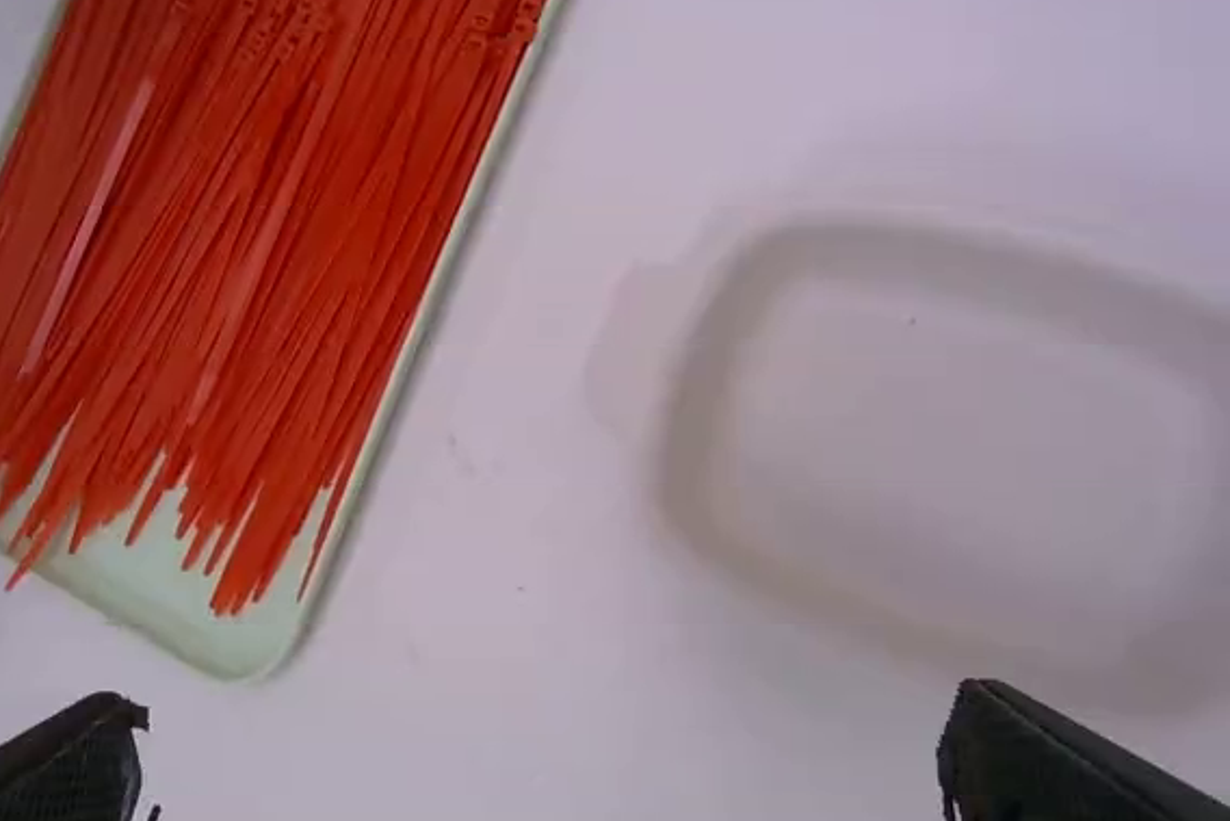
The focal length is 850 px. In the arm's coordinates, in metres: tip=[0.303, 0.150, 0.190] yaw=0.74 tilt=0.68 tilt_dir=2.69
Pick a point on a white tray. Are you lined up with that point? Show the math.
White tray: pixel (927, 438)
Where the gripper would land, going straight down: (724, 621)
Gap right in the picture ≈ 0.073 m
Gap up in the picture ≈ 0.062 m
Picture right, in the arm's axes = (cos(yaw), sin(yaw)) = (cos(0.74), sin(0.74)) = (0.738, 0.674)
Picture up, in the arm's axes = (-sin(yaw), cos(yaw)) = (-0.674, 0.738)
Move = gap right × picture right + gap up × picture up = 0.073 × (0.738, 0.674) + 0.062 × (-0.674, 0.738) = (0.012, 0.095) m
Target = tip + move = (0.303, 0.150) + (0.012, 0.095) = (0.315, 0.245) m
Distance to move = √(0.012² + 0.095²) = 0.096 m
Lined up (within 0.02 m)? 0.096 ≥ 0.02, so no
